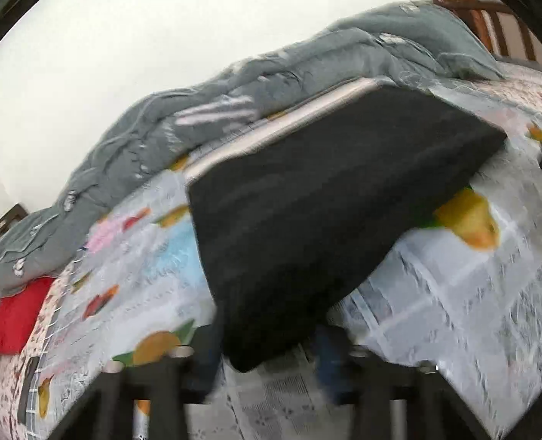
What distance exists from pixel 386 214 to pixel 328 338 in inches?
3.28

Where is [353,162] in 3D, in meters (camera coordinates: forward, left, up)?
(0.171, -0.063, 0.046)

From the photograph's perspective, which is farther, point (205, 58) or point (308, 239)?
point (205, 58)

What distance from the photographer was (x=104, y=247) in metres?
0.41

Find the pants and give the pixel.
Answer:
(311,218)

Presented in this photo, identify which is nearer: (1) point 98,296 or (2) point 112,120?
(1) point 98,296

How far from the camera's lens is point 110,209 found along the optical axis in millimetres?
540

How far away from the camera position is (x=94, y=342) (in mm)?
184

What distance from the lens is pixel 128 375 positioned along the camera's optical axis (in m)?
0.06

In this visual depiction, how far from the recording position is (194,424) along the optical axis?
0.326 ft

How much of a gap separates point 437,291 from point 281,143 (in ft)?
0.73

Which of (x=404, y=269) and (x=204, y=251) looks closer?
(x=404, y=269)

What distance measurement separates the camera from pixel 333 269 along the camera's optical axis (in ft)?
0.39

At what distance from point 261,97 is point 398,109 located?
34.3 centimetres

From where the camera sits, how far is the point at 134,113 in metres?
0.52

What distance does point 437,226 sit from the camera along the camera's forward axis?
0.13 metres

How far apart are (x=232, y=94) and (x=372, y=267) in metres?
0.50

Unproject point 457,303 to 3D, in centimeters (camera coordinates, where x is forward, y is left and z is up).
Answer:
(9.8, -10.7, -4.4)
